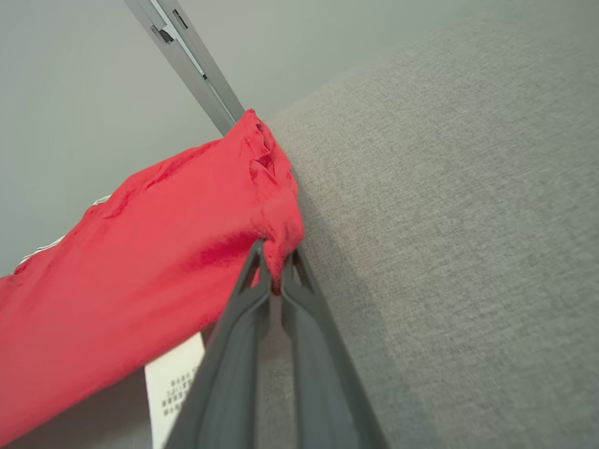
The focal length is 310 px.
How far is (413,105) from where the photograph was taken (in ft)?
0.726

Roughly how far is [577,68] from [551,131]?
0.058 m

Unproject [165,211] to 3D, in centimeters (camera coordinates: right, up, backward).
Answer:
(-9.4, 0.9, -20.8)

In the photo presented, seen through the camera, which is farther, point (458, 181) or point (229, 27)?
point (229, 27)

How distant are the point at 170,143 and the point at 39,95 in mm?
235

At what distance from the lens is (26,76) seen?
457mm

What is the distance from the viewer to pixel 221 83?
0.572m

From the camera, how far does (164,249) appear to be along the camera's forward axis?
0.177m

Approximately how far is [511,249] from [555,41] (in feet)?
0.556

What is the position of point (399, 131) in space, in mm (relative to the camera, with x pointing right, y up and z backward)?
(64, 61, -209)

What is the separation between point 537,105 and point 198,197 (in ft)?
0.661

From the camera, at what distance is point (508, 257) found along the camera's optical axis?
13.0 cm

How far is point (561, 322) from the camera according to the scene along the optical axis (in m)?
0.110

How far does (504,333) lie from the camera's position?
4.50 inches

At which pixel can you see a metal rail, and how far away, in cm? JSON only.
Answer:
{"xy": [190, 62], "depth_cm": 53.4}

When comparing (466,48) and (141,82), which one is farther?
(141,82)

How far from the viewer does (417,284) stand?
0.137m
